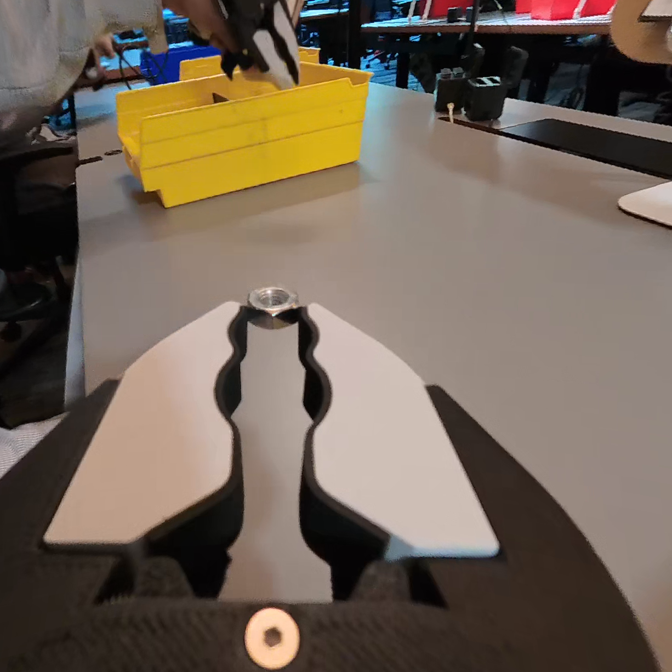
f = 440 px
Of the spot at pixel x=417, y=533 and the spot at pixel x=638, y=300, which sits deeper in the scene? the spot at pixel x=638, y=300
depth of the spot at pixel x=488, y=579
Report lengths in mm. 65 millimetres
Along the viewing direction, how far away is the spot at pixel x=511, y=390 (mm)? 264 millimetres
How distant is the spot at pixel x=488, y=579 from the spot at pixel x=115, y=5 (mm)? 587 millimetres
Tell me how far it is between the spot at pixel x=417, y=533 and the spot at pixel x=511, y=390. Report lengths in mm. 213 millimetres
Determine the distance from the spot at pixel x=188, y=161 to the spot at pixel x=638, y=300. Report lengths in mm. 434 millimetres
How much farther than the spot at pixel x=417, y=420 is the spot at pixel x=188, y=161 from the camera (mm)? 390 millimetres
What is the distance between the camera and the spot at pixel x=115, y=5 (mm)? 432 millimetres
